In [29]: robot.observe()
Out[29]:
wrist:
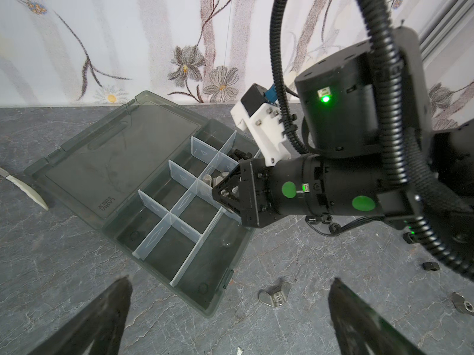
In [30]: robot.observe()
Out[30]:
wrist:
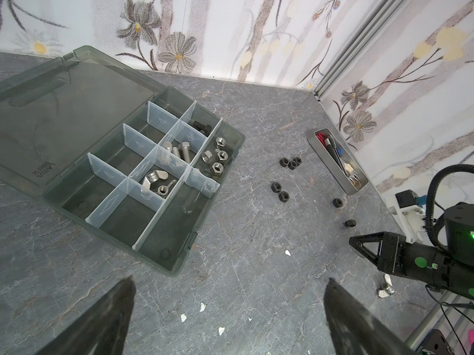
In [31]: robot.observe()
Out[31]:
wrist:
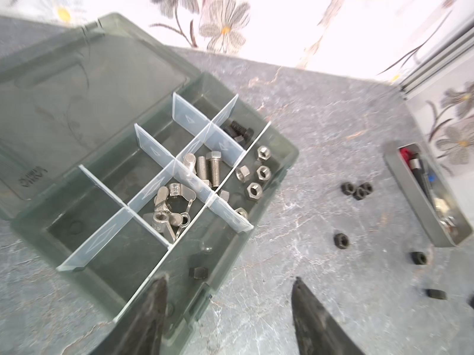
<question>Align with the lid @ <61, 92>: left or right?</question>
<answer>Relative to my fingers, the lid @ <61, 92> is on my left.</answer>
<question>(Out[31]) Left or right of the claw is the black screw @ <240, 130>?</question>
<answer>Relative to the end effector, the black screw @ <240, 130> falls on the right.</answer>
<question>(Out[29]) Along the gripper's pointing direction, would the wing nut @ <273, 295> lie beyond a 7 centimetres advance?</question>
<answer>yes</answer>
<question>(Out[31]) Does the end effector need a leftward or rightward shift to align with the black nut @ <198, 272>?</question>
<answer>With respect to the fingers, the black nut @ <198, 272> is located on the left.</answer>
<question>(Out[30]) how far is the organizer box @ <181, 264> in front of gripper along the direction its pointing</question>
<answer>Only counting the approach direction, the organizer box @ <181, 264> is forward of the fingertip plane by 13.3 centimetres.</answer>
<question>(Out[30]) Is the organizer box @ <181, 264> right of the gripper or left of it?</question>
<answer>Aligning the TCP with the organizer box @ <181, 264> requires a shift to the left.</answer>
